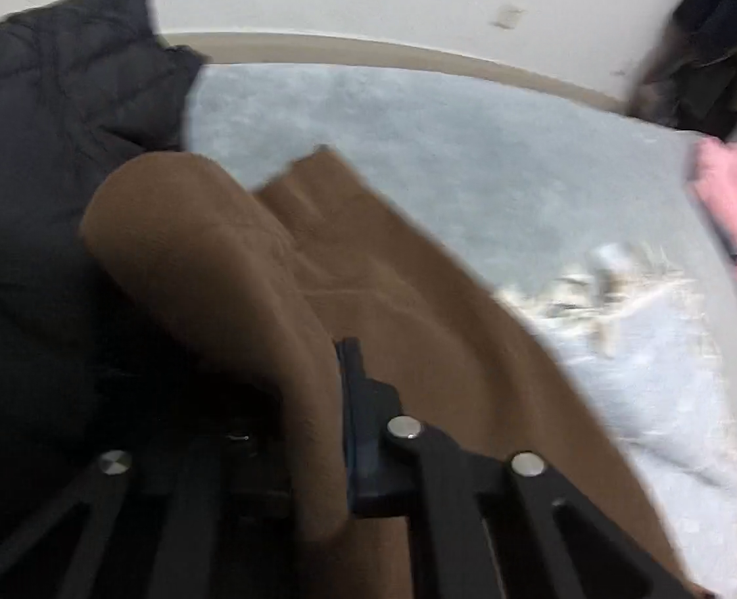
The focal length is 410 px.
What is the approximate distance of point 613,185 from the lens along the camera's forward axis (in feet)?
0.967

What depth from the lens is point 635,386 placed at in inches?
8.16

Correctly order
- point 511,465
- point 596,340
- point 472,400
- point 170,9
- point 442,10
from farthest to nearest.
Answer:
point 442,10
point 170,9
point 596,340
point 472,400
point 511,465

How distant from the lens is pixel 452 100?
24.7 cm

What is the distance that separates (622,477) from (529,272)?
0.398 feet

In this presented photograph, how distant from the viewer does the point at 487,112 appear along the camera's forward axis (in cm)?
25.6

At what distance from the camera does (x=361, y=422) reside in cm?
8.1

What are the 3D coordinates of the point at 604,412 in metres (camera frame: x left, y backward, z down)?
(-0.130, -0.190, 0.064)

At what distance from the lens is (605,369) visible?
0.201 meters

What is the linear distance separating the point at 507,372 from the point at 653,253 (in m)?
0.238

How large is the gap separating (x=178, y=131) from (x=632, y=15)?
1625 mm

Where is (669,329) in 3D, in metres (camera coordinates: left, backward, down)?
(-0.236, -0.253, 0.030)

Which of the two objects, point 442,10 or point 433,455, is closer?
point 433,455

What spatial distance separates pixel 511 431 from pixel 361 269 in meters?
0.090

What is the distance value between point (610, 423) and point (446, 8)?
3.363 feet

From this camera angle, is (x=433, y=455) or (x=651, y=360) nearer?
(x=433, y=455)

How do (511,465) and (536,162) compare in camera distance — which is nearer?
(511,465)

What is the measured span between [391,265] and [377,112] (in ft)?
0.341

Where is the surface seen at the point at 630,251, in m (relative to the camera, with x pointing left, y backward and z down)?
(-0.203, -0.264, -0.031)

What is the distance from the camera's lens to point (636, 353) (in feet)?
0.721

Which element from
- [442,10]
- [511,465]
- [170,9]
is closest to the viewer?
[511,465]

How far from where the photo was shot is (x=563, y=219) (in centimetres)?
23.9

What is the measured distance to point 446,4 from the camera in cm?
81.2
